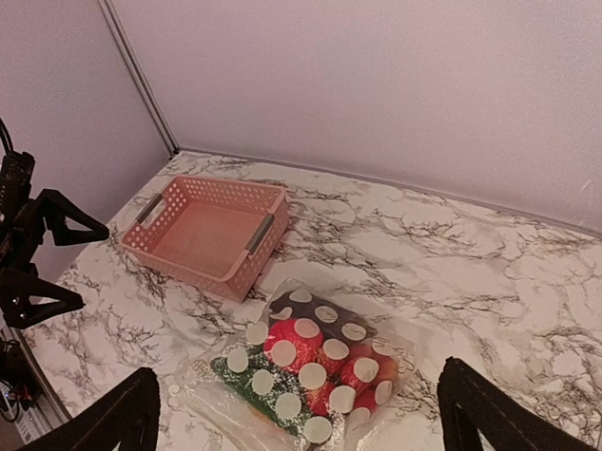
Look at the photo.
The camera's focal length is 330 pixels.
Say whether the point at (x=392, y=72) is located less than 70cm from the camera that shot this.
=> Yes
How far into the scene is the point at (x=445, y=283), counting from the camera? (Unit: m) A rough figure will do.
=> 0.47
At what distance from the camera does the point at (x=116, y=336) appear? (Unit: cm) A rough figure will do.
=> 53
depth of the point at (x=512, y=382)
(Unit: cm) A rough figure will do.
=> 34
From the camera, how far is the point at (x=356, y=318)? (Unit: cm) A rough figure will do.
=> 40
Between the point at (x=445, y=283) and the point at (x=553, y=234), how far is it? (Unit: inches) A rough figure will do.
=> 9
